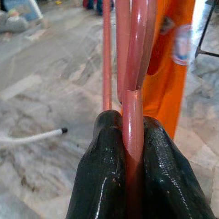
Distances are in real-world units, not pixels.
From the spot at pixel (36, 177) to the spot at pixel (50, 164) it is 0.074 m.
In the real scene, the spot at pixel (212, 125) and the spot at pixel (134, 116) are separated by 0.955 m, point to point.
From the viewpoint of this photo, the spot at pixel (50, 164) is 0.820 m away.
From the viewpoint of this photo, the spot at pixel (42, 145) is 0.883 m away.
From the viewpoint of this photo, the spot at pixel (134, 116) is 0.070 m away.
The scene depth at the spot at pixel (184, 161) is 0.060 m.
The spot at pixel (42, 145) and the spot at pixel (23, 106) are 0.301 m apart.
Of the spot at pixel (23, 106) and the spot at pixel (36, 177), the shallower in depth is the spot at pixel (36, 177).
